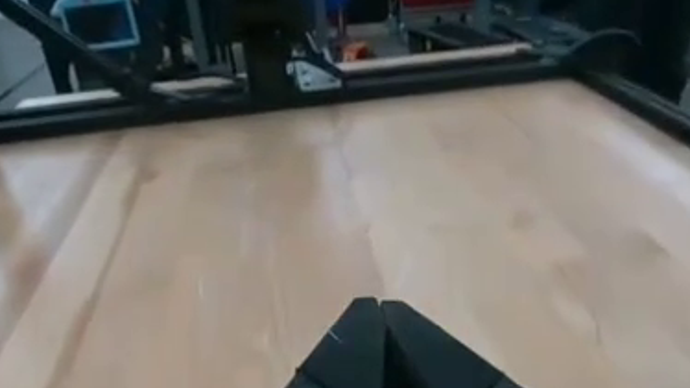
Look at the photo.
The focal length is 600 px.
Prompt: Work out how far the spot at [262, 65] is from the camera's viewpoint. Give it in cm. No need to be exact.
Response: 68 centimetres

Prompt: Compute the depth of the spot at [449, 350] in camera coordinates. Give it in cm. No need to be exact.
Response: 8 centimetres

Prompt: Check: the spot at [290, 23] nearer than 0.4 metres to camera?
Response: No

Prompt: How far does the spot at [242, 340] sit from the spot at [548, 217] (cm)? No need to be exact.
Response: 24 centimetres

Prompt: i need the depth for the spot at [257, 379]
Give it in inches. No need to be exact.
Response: 12 inches

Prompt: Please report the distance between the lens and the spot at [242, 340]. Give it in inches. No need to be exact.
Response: 13 inches

